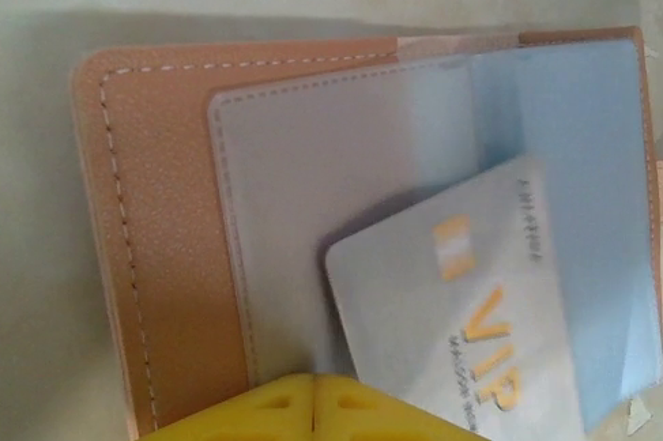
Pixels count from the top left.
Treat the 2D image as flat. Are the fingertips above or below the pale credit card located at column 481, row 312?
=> below
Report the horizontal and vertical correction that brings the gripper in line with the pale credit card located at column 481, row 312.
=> 3 cm right; 1 cm up
